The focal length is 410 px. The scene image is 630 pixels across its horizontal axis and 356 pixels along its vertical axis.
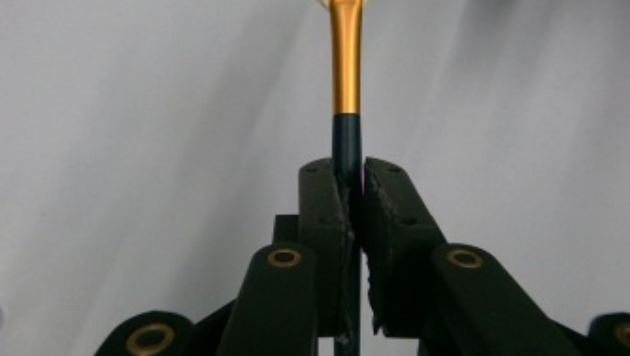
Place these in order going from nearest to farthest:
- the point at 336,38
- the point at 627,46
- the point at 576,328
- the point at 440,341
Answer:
the point at 440,341 → the point at 336,38 → the point at 576,328 → the point at 627,46

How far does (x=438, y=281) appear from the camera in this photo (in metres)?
0.07

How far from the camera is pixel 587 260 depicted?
0.18 m

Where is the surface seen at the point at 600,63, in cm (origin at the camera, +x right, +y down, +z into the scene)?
(13.9, -5.6, 19.7)

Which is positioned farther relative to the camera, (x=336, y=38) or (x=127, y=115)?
(x=127, y=115)

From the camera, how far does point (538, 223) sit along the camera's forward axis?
180mm

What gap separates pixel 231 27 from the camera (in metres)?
0.20

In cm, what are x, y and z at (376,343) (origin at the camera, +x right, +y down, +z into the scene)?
(2.5, 6.8, 16.9)

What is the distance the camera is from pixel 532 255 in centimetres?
17.8

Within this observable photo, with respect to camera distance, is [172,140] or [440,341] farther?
[172,140]

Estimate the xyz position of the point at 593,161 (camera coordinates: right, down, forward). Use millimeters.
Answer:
(128, -8, 187)

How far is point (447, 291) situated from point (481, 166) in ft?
0.45

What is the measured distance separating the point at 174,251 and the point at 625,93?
0.22 m

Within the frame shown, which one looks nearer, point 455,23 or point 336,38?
point 336,38

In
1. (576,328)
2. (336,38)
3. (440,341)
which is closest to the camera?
(440,341)

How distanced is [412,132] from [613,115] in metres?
0.10

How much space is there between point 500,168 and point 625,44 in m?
0.09

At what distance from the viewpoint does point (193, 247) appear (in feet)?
0.57

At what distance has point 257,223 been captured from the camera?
178mm

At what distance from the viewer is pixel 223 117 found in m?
0.19

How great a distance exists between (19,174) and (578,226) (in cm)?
24.9

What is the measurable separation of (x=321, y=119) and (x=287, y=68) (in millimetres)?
30

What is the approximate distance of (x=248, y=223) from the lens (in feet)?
0.58
